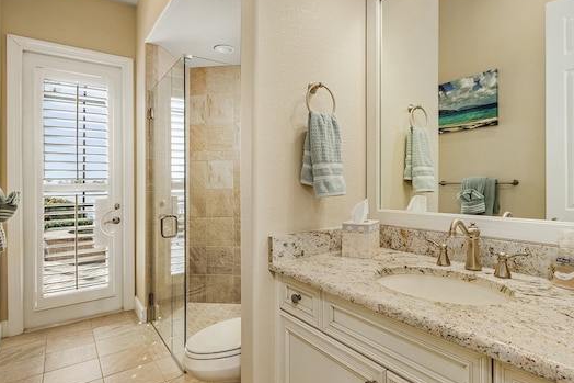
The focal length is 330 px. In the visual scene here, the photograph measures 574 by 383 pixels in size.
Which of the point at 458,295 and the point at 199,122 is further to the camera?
the point at 199,122

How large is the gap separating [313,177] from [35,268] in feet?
8.59

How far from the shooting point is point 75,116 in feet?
9.35

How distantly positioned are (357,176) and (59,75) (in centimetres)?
265

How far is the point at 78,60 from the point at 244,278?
2617 millimetres

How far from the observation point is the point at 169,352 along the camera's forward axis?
232 cm

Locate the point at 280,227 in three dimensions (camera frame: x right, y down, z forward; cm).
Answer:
(-2, 14, 135)

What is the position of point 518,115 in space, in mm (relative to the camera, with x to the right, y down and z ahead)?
(804, -262, 1082)

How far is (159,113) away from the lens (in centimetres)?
264

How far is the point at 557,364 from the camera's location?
0.53 meters

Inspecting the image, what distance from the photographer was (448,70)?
1298 millimetres

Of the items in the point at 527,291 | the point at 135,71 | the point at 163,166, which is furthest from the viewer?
the point at 135,71

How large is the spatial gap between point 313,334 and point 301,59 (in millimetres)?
1066

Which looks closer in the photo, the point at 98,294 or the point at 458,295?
the point at 458,295

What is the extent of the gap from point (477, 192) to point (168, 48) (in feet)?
9.27

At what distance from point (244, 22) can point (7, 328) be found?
286 centimetres

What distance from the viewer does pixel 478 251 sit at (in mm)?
1125

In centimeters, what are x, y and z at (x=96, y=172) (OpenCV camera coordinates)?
(-161, -16, 294)

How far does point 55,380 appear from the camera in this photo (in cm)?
205

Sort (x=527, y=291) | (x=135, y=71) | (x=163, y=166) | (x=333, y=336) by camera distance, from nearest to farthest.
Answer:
(x=527, y=291) → (x=333, y=336) → (x=163, y=166) → (x=135, y=71)

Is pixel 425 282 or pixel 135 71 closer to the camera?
pixel 425 282

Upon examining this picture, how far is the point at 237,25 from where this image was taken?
2545 millimetres

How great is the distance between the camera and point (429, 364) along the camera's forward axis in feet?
2.51
